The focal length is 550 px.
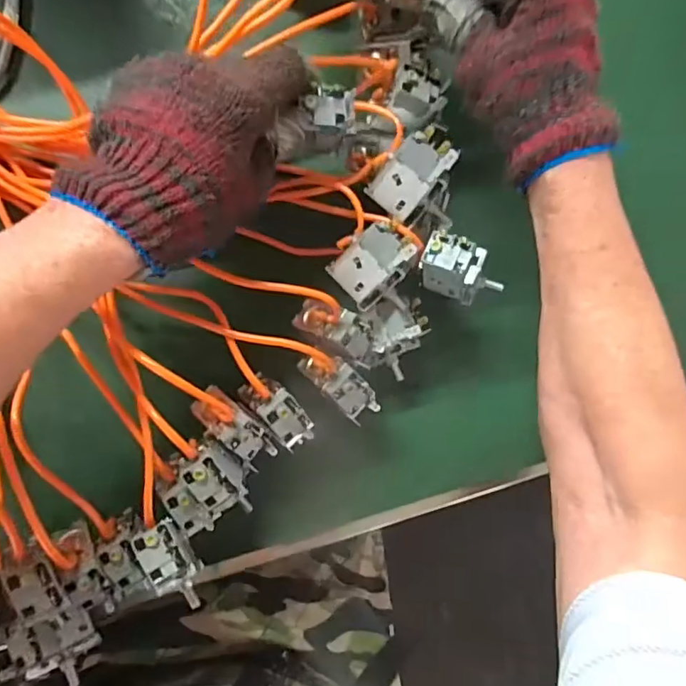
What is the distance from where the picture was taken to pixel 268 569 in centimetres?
43.6

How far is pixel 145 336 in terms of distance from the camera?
1.285ft

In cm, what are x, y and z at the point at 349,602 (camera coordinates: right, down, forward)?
(0.6, 22.5, 45.4)

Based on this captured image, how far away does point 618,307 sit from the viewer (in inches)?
12.03

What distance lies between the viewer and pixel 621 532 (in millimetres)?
282

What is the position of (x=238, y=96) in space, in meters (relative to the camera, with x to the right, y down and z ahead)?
(-0.051, -0.119, 0.278)

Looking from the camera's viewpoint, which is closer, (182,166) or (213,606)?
(182,166)

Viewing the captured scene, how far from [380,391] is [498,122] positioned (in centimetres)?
19.7

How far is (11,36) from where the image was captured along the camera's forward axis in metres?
0.329

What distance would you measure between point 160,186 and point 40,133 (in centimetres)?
15.5

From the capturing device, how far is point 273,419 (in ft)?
1.114

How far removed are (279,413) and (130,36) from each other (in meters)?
0.296

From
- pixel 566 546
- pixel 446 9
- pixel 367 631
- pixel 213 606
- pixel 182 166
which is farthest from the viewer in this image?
pixel 367 631

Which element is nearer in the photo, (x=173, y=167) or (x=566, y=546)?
(x=173, y=167)

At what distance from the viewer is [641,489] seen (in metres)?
0.281

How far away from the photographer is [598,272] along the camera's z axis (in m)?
0.313

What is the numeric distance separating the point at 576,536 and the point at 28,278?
313mm

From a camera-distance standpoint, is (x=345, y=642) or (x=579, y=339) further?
(x=345, y=642)

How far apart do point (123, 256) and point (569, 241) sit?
9.62 inches

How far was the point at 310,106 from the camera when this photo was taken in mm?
329

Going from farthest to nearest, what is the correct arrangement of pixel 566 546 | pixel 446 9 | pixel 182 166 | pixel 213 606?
pixel 213 606 > pixel 446 9 > pixel 566 546 > pixel 182 166

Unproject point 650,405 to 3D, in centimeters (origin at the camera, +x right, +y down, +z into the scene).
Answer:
(16.5, 3.4, 28.9)

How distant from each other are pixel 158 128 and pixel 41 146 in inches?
5.92
